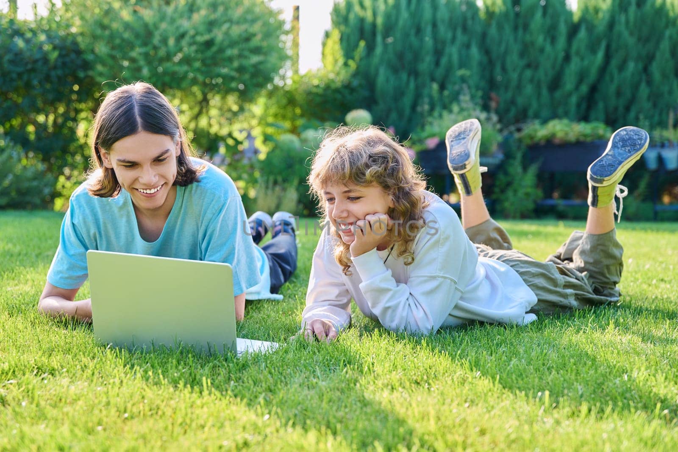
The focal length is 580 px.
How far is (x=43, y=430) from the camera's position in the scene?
1458mm

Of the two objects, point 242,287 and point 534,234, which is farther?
point 534,234

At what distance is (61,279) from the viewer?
8.29ft

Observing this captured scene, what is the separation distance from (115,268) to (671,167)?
815cm

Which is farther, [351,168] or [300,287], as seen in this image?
[300,287]

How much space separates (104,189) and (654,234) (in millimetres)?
5556

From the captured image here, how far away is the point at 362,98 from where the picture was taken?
9.87 meters

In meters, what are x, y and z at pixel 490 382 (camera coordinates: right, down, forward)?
(0.45, 0.47, 1.75)

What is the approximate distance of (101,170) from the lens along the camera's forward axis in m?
2.39

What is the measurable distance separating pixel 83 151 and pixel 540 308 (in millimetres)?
7571

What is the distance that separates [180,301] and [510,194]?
293 inches

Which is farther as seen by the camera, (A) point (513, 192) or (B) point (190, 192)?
(A) point (513, 192)

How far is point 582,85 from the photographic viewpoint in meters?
9.05

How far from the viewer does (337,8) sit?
10.0m

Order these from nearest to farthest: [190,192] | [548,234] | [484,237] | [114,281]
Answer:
[114,281] < [190,192] < [484,237] < [548,234]

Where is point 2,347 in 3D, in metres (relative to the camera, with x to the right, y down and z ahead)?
(-1.21, 0.44, 2.11)

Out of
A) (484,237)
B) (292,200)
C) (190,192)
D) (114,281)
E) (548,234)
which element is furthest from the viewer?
(292,200)

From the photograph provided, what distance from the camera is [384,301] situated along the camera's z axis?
229 centimetres

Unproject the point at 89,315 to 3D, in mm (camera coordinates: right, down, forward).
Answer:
(-1042, 375, 2438)

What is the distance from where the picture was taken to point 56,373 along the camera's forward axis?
1864mm

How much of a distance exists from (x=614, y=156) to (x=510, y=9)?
278 inches

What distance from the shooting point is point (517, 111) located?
369 inches

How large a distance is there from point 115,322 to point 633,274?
10.3 feet
